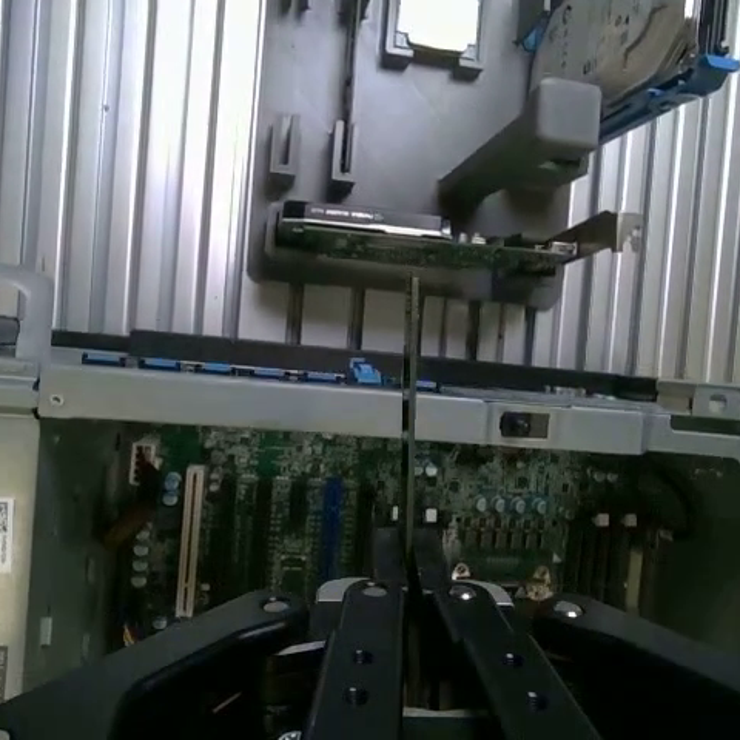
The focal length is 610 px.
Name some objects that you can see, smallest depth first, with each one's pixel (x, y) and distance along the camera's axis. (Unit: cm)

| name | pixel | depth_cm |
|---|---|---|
| hard drive | [648, 59] | 28.0 |
| green motherboard | [232, 514] | 36.0 |

